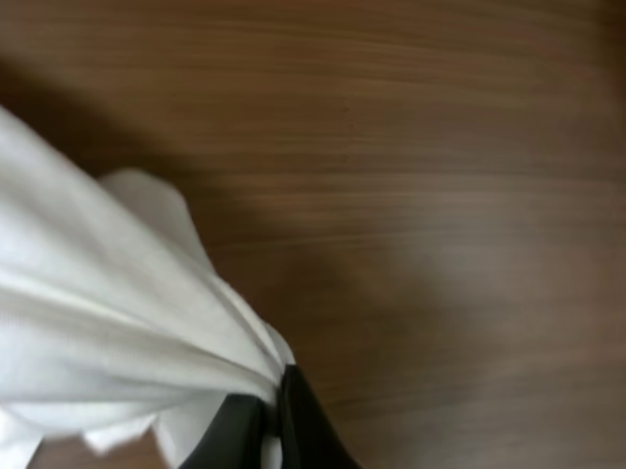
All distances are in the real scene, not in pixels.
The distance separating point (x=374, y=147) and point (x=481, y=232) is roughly 10.6 centimetres.
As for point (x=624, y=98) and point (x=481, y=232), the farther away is point (x=624, y=98).
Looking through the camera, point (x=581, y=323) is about 36.1 centimetres away.
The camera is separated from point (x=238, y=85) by 26.2 centimetres.
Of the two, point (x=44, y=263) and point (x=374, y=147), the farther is point (x=374, y=147).
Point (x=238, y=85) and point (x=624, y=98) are 33.2 centimetres apart.
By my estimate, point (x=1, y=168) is 19.6 centimetres from the camera.
